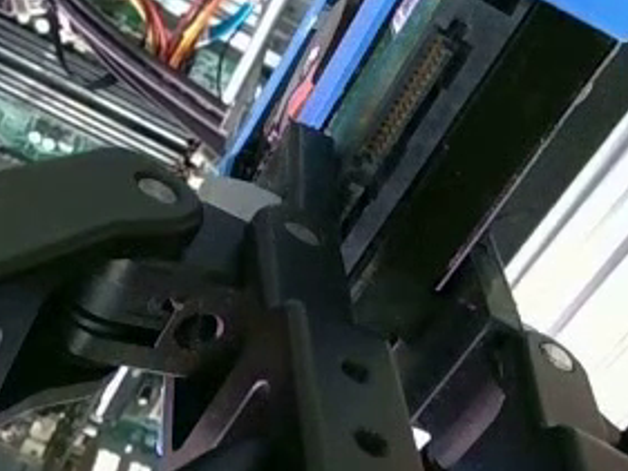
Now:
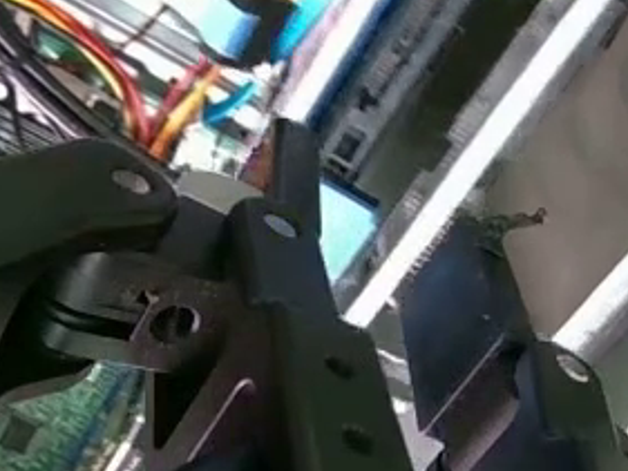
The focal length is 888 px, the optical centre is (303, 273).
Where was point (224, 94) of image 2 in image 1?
[226, 17]
